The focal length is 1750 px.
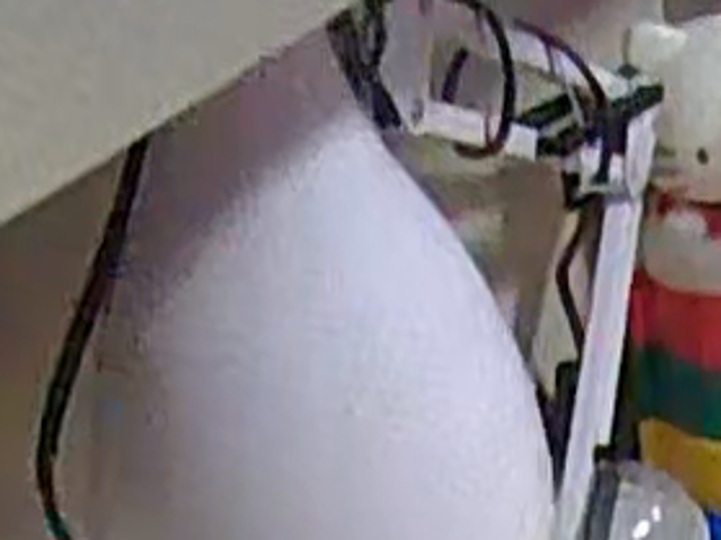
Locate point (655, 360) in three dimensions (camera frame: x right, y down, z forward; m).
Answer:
(0.133, 0.041, 0.784)

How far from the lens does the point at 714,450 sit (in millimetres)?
806

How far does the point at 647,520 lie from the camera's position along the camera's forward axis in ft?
2.46

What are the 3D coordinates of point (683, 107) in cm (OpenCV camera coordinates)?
(13.7, -6.9, 73.0)

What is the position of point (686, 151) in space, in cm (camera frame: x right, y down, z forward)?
(14.0, -5.1, 74.0)

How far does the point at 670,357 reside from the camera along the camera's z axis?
0.79 meters

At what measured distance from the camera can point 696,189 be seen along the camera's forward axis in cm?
75.0

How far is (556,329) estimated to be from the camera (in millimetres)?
757

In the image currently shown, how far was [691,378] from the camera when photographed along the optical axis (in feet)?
2.60

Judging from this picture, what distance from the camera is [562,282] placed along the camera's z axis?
72.8 centimetres

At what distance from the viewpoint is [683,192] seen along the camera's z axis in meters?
0.75

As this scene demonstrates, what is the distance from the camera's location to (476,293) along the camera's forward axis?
46.4 cm
